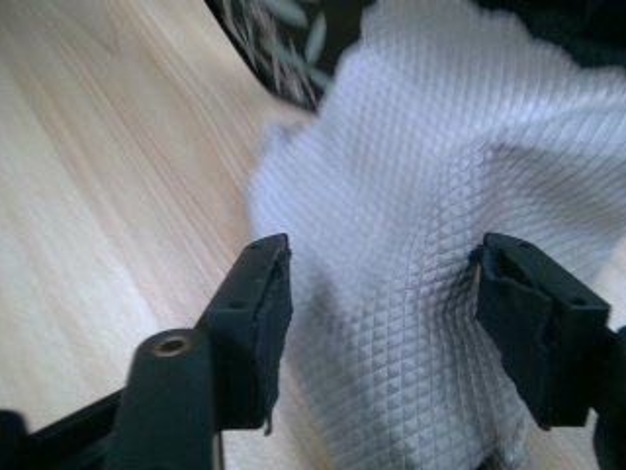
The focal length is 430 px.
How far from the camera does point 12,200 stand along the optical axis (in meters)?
0.172

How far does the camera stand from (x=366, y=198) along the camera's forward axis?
0.113 metres

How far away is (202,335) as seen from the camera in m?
0.069

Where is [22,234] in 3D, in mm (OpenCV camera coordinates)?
(-107, 0, 165)

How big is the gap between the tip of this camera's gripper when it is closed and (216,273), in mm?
63

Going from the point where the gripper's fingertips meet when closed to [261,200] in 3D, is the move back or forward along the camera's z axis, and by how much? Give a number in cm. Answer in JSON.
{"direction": "forward", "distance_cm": 2.9}

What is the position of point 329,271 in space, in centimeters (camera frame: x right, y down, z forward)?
(0.5, 1.0, 11.2)

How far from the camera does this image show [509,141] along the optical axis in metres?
0.090

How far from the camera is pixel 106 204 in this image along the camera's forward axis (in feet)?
0.543

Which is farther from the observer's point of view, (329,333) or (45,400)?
(45,400)

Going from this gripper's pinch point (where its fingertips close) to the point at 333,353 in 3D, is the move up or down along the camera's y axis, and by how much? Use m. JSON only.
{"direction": "down", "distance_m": 0.020}

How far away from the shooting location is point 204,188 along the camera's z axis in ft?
0.533

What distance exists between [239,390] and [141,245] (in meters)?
0.100

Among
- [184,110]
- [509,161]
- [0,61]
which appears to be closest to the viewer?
[509,161]

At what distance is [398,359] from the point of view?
3.63 inches

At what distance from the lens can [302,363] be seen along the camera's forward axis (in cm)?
10.9

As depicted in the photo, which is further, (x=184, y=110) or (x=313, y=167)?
(x=184, y=110)

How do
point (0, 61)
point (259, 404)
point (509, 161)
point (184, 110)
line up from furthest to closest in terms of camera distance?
point (0, 61) → point (184, 110) → point (509, 161) → point (259, 404)

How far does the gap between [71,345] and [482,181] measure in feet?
0.449

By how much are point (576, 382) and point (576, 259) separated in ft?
0.186

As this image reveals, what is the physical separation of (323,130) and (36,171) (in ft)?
0.399

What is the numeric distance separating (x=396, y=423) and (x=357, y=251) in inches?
1.63

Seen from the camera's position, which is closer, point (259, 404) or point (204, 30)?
point (259, 404)

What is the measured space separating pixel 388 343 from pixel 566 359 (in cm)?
3.7

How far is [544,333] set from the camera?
69 mm

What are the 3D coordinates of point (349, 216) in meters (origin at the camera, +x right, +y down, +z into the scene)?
(0.010, -0.005, 0.116)

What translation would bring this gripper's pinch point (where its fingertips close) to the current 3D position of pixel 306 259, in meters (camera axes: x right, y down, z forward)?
(-0.020, -0.002, 0.009)
